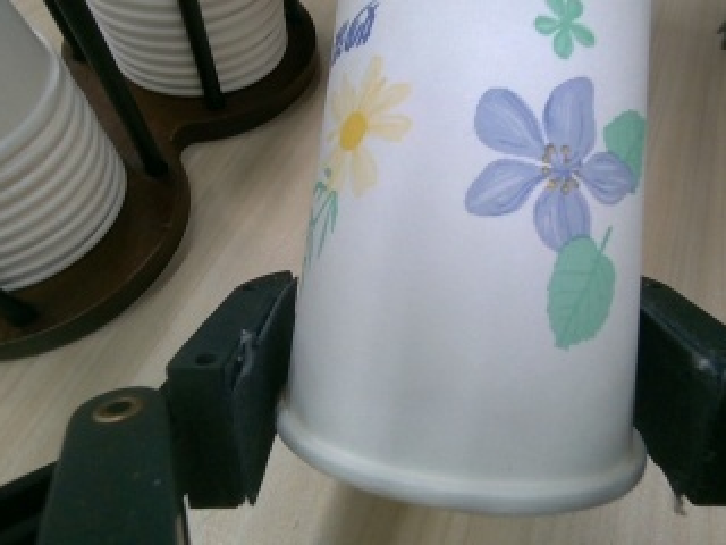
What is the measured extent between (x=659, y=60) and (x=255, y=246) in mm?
232

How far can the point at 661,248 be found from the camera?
0.185 m

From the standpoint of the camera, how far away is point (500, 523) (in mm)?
135

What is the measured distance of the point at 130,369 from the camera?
156mm

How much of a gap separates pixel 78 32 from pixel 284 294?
0.348ft

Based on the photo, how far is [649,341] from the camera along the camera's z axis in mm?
69

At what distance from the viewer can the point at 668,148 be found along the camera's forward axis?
0.214 metres

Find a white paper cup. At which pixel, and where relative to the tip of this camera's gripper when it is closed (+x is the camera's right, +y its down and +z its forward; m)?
[463, 248], offset (-0.007, -0.009, -0.057)

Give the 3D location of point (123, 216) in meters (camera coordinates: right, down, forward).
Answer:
(-0.081, -0.019, 0.172)

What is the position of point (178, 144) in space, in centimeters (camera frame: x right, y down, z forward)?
(-7.2, -5.0, 19.7)

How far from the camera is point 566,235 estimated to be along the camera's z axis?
54 millimetres

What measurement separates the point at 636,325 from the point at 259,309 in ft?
0.172

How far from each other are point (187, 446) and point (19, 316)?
11.4 centimetres

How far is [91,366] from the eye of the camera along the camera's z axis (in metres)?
0.157

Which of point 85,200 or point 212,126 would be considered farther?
point 212,126

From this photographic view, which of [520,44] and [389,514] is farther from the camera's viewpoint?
[389,514]

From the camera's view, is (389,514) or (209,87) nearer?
(389,514)

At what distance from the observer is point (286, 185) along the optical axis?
7.67 inches
